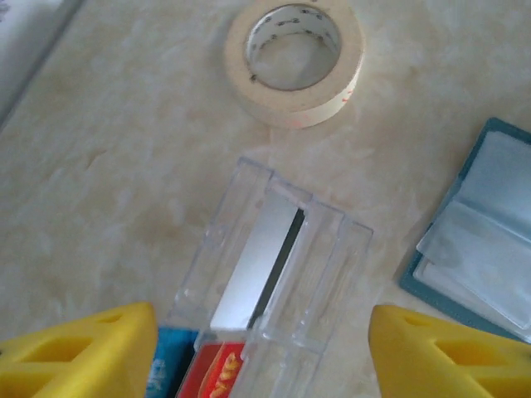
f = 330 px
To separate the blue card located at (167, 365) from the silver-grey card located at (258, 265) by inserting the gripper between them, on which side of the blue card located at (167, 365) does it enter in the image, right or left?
right
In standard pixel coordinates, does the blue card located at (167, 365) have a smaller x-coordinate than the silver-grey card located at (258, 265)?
yes
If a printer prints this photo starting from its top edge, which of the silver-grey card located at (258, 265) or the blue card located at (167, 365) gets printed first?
the silver-grey card
